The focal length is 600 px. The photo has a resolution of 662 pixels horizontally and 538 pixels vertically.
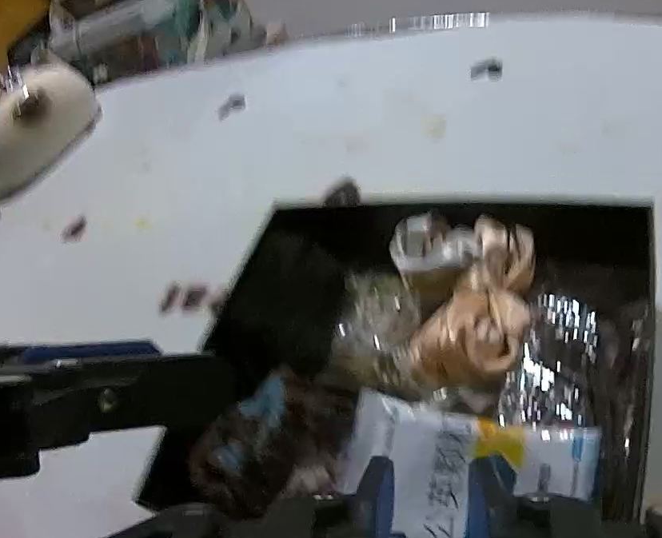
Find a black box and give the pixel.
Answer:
(649, 280)

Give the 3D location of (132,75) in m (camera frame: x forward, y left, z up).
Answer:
(1.160, 0.427, 0.406)

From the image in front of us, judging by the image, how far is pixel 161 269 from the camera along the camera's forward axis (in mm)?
453

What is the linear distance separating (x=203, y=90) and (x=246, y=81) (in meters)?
0.062

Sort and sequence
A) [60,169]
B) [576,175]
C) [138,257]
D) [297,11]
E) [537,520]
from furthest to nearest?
1. [297,11]
2. [60,169]
3. [138,257]
4. [576,175]
5. [537,520]

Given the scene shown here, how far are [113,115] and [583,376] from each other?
2.206 ft

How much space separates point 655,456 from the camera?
22.5 cm

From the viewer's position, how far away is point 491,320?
0.226 metres

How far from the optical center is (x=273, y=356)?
0.276m

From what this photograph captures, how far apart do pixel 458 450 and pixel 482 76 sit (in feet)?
1.188

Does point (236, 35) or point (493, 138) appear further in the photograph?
point (236, 35)

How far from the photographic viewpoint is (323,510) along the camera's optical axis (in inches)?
3.45

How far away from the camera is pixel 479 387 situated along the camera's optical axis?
237 millimetres

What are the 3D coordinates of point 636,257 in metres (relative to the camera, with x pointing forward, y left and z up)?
(0.251, -0.141, 0.008)

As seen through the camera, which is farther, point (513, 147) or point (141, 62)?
point (141, 62)

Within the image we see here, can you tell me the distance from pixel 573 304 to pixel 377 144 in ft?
0.777

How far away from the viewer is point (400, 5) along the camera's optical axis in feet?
3.862

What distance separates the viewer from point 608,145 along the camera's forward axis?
1.196 feet
